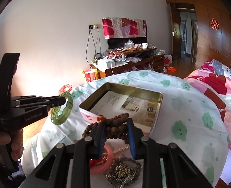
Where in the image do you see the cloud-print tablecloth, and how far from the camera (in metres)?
(188, 115), 0.214 metres

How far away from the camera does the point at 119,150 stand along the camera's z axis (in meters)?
0.174

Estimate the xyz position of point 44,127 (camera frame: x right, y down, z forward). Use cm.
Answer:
(-22.5, 10.4, 22.6)

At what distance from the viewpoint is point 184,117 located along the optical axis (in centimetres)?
21.2

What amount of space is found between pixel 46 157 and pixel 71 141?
0.174 metres

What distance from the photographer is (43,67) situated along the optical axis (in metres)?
1.076

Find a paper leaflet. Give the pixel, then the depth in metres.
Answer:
(116,104), 0.301 metres

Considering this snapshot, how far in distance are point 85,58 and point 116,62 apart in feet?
1.759

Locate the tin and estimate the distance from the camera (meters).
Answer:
[123, 87], 0.317 meters

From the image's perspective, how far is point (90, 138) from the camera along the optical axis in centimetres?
7.5

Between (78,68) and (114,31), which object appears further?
(78,68)

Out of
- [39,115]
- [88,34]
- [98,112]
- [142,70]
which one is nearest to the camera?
[39,115]

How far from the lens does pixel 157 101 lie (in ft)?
0.903

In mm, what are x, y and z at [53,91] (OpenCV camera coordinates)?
(-1014, -52, 1316)

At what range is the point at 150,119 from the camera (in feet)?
0.759

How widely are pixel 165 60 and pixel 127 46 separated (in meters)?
1.391

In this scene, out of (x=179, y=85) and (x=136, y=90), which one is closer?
(x=136, y=90)

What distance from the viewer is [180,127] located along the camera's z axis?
0.191 metres

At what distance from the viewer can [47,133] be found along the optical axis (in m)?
0.204

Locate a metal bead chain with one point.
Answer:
(124,170)

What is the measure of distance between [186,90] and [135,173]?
344mm
